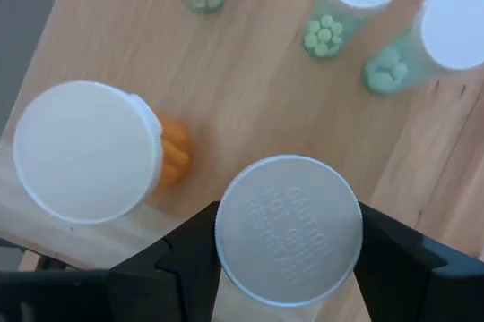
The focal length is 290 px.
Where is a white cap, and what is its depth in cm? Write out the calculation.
Pixel: (289, 231)
Endpoints: (215, 231), (362, 231)
Size in pixels = 362 - 215 = 147 px
Physical size ≈ 4.4 cm
Depth = focal length · physical size / size in pixels = 290 · 4.4 / 147 = 8.7 cm
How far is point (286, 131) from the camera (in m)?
0.16
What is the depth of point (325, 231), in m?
0.09
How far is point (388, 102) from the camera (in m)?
0.15
